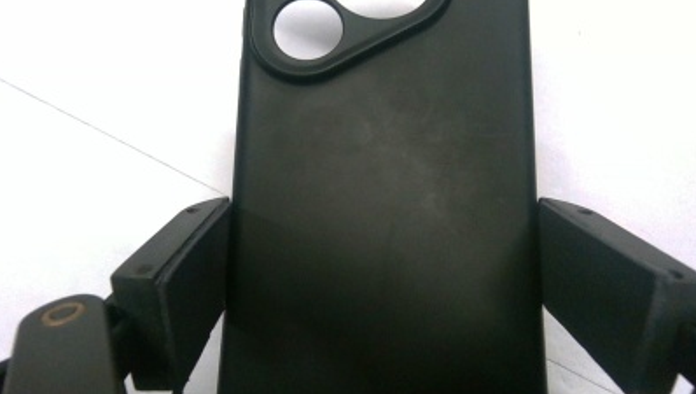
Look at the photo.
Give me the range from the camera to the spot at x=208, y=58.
16 cm.
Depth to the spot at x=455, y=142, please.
8 cm.
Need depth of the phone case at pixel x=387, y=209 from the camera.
8 cm.
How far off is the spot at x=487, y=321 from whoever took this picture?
8 cm.
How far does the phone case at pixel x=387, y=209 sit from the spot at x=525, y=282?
3 cm.
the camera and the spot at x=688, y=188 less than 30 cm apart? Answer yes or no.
Yes.
